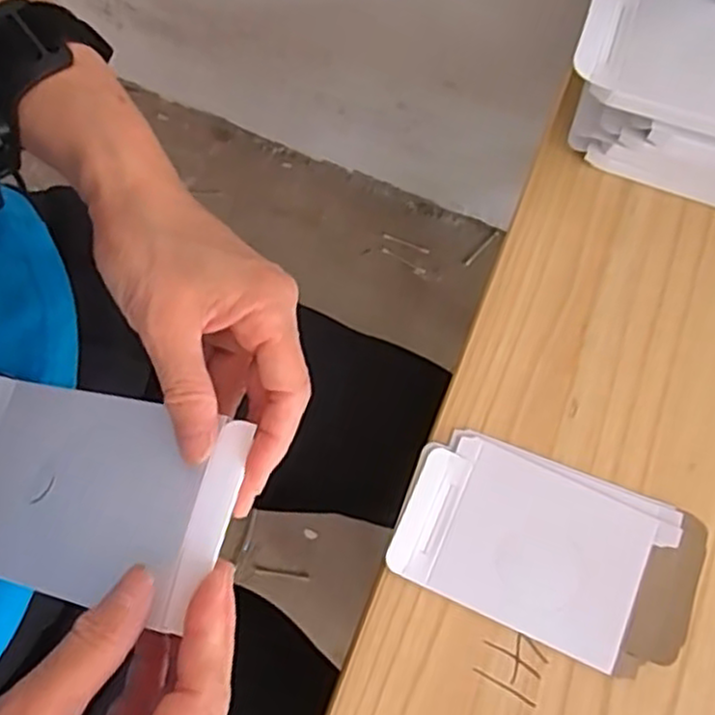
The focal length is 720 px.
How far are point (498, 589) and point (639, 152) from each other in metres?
0.301

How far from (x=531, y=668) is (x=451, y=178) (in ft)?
2.070

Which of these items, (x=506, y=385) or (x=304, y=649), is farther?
(x=304, y=649)

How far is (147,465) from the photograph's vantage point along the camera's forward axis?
12.06 inches

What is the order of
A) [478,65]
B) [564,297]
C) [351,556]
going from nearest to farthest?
[564,297] → [478,65] → [351,556]

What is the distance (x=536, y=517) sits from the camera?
463mm

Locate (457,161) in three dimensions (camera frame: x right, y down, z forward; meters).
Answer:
(0.124, -0.244, 0.880)

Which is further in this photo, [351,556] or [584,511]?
[351,556]

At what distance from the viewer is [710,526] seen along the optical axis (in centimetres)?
46.5

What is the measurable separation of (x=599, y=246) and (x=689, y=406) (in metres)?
0.126

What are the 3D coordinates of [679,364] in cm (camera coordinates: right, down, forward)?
(22.3, 0.4, 50.0)

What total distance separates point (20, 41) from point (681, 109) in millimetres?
363

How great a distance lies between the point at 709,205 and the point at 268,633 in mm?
448

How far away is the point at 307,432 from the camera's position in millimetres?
561

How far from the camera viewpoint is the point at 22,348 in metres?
0.361

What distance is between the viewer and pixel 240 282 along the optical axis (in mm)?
282

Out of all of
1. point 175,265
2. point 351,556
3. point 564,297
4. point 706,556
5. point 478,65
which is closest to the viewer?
point 175,265

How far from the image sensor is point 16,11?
27.8 cm

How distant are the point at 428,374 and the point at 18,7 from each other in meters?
0.379

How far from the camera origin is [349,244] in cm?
100.0

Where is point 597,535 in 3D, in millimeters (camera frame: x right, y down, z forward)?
(151, 111, 460)

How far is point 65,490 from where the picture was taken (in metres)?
0.320

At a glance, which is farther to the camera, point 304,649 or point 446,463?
point 304,649
